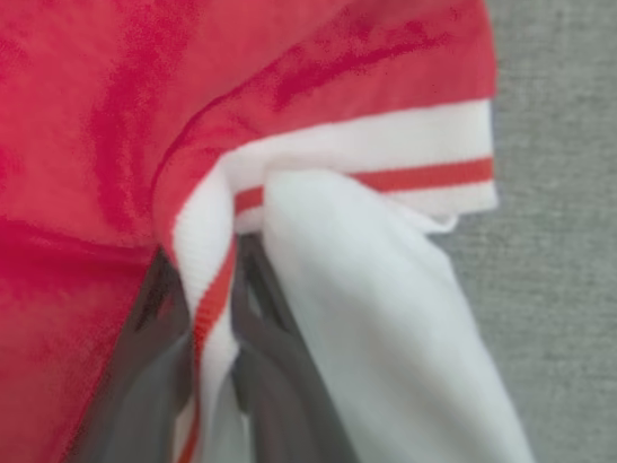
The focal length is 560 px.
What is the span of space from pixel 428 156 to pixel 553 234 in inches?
0.98

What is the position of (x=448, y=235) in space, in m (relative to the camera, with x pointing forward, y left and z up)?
(0.096, -0.022, 0.000)

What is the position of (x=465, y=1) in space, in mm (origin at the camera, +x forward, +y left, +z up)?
(88, -23, 35)

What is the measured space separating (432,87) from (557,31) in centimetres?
2.0

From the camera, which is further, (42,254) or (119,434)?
(42,254)

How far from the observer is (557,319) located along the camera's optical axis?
4.03 inches

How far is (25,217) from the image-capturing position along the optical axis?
82 mm

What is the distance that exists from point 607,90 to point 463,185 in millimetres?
26

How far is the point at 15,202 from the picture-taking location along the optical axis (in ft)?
0.266

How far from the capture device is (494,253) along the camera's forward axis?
98 millimetres

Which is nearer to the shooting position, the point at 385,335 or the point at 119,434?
the point at 119,434

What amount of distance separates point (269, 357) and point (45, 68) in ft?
0.184

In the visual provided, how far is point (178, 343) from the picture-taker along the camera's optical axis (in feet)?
0.243

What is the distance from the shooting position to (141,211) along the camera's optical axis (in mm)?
86

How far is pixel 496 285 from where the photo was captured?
0.099m

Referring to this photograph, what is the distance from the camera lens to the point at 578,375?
4.16 inches

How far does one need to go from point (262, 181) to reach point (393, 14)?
0.032 meters

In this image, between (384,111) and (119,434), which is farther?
(384,111)

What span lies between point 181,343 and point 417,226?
0.042m

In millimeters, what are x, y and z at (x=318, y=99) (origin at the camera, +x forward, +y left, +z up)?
(87, -1, 20)

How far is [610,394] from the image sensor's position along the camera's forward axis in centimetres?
10.7
